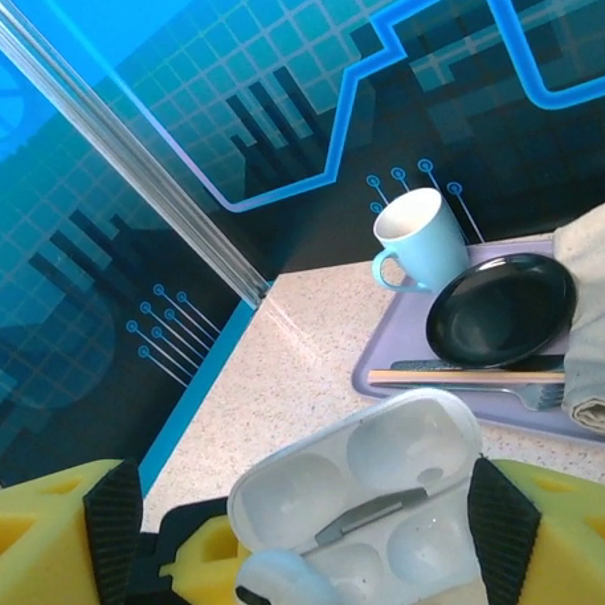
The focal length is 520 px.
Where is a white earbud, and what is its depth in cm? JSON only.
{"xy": [274, 579], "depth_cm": 10.6}
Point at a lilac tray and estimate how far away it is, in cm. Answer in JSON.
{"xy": [397, 338], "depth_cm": 60.2}
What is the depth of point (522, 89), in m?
0.479
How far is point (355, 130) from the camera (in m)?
0.598
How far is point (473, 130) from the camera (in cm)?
53.1
